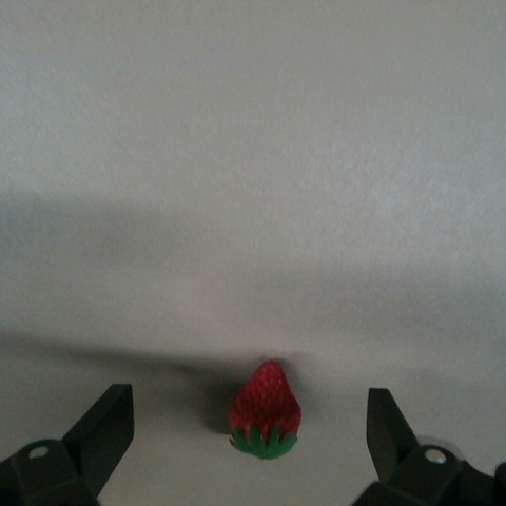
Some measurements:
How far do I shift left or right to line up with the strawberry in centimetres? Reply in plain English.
0.6 cm to the right to line up with the strawberry.
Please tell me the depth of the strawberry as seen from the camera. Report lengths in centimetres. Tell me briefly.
Somewhere near 16.9 cm.
